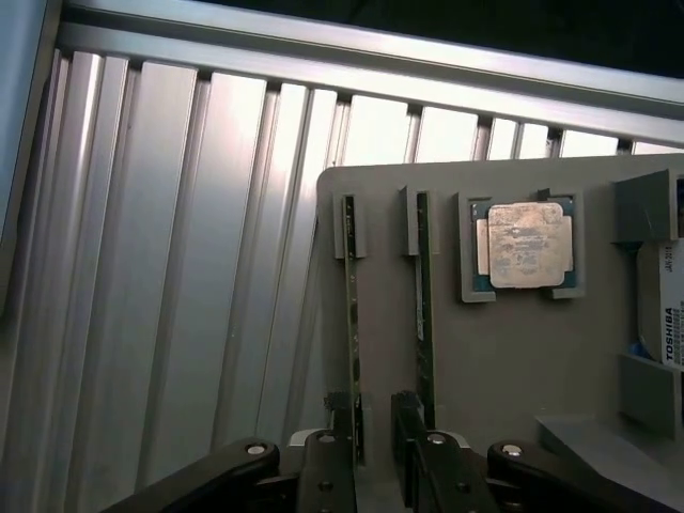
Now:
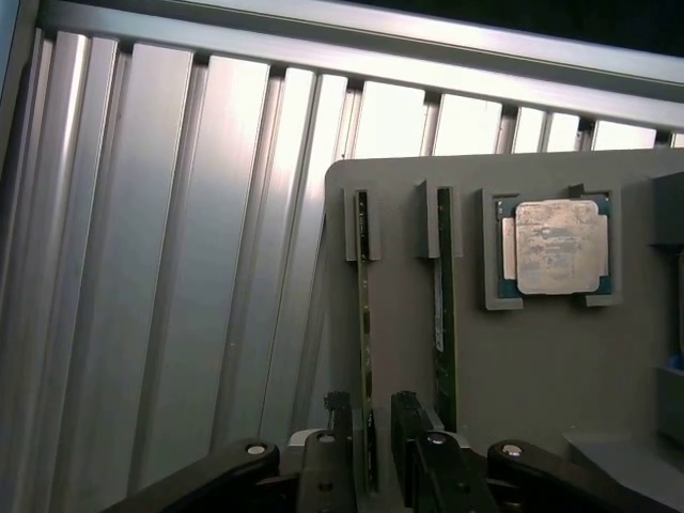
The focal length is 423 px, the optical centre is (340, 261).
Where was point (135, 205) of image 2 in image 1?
[144, 208]
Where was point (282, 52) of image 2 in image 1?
[278, 70]
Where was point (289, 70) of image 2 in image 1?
[284, 85]
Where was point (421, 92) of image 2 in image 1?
[404, 105]
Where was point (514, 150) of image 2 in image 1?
[489, 156]
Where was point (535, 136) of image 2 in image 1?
[509, 144]
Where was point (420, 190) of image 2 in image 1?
[402, 195]
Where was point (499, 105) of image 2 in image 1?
[475, 116]
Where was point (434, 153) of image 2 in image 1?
[416, 159]
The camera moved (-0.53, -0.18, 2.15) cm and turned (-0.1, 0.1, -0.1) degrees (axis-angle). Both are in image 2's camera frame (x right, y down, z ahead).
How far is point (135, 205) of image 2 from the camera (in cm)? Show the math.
Same point in image 1: (144, 208)
Lens distortion: small
Corrected for the turn = (144, 208) rotated by (0.1, -0.1, 0.1) degrees = (143, 207)
Parallax in x = 143 - 135 = 8 px, too small to triangulate
Depth by eye ≈ 21.5 cm
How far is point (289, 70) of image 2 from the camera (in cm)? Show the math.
Same point in image 1: (284, 85)
Lens distortion: small
Corrected for the turn = (284, 85) rotated by (0.1, -0.1, 0.1) degrees = (284, 84)
Parallax in y = 84 - 70 = 14 px
Pixels from centre = 84 - 261 = -177 px
Depth = (focal length * move down - pixels from centre * move ahead) / parallax = (423 * (-0.18) - (-177) * 2.15) / 14 = (-76.14 - (-380.55)) / 14 = 304.41 / 14 = 21.7 cm
